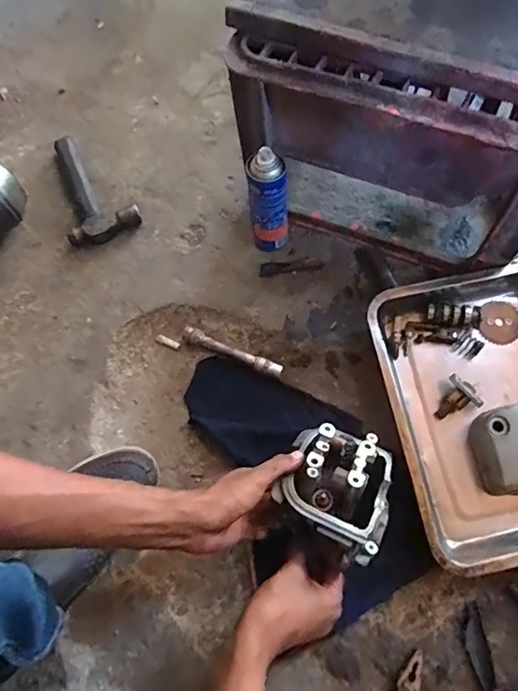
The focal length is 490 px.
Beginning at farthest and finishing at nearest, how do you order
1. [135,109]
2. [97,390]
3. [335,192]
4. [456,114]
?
[135,109] → [335,192] → [97,390] → [456,114]

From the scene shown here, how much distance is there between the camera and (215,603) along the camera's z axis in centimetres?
60.1

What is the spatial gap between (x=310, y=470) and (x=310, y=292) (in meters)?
0.278

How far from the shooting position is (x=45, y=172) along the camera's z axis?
2.636ft

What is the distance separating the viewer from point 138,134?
0.844 m

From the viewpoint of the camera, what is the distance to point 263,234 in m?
0.704

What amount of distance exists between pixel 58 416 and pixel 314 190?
19.85 inches

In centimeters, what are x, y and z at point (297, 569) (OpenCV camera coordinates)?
(4.3, 23.4, 52.6)

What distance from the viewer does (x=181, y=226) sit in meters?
0.765

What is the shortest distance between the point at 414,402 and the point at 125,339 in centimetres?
41.2

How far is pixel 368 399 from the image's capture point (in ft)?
2.192

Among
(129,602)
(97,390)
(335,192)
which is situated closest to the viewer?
(129,602)

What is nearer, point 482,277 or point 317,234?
point 482,277

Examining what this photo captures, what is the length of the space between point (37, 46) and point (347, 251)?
70.1 cm

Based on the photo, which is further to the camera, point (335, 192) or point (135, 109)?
point (135, 109)

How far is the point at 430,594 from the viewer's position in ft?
1.913

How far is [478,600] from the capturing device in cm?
57.5

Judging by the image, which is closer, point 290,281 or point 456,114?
point 456,114

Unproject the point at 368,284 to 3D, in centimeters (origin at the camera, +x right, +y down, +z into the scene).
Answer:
(16.4, -9.2, 70.7)

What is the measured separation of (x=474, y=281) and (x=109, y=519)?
0.529m

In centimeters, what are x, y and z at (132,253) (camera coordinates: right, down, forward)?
(-19.0, -14.2, 75.1)

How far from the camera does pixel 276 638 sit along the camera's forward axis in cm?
48.3

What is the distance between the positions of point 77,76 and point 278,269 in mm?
539
